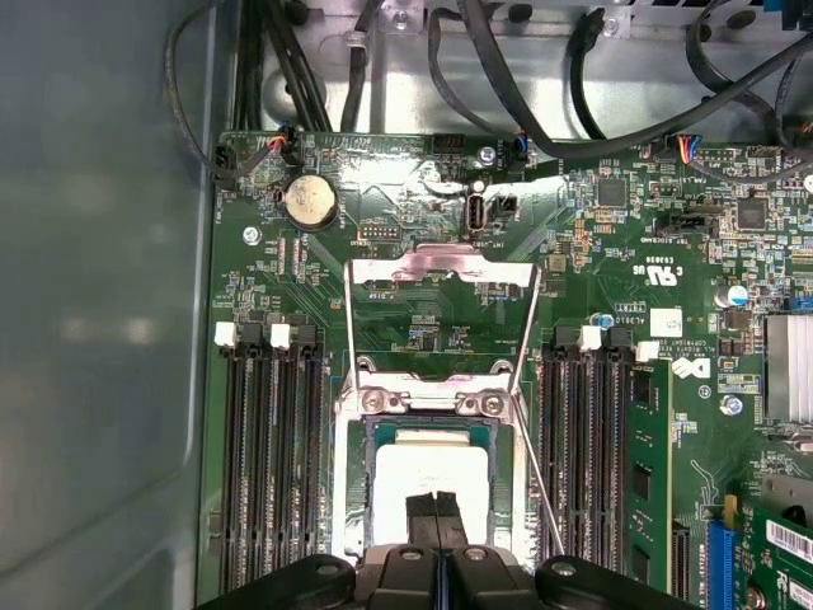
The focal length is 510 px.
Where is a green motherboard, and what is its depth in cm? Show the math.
Pixel: (515, 231)
Edge pixels: (208, 366), (770, 375)
Span in the image = √((770 - 208)² + (375 - 366)²) = 562 px
Actual span ≈ 22.7 cm
Distance from the camera = focal length × actual span / span in the image = 510 × 22.7 / 562 = 20.6 cm
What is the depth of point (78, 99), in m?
0.120
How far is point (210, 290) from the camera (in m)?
0.203
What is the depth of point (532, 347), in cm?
20.1
